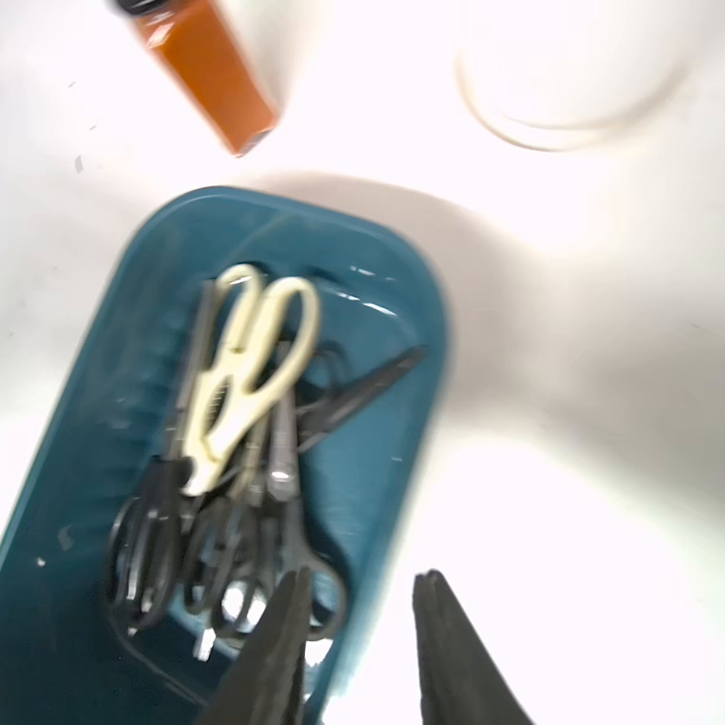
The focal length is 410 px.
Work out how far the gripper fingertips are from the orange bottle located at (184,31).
About 23.2 centimetres.
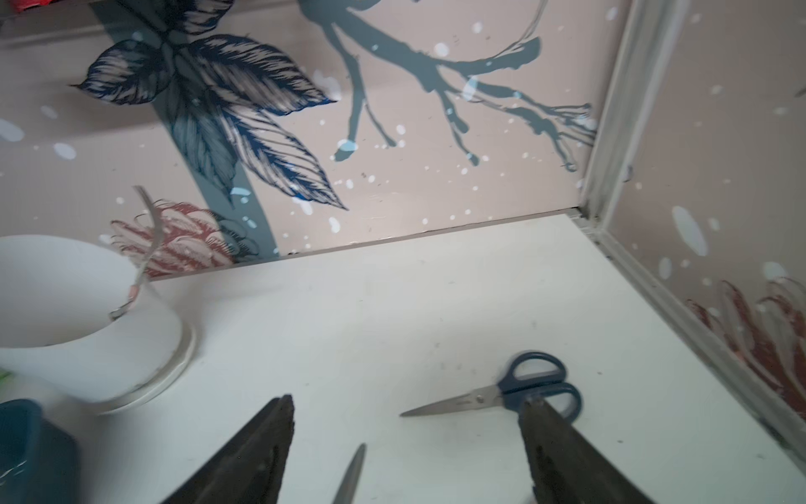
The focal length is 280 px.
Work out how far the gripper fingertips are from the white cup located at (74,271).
About 41.4 centimetres.
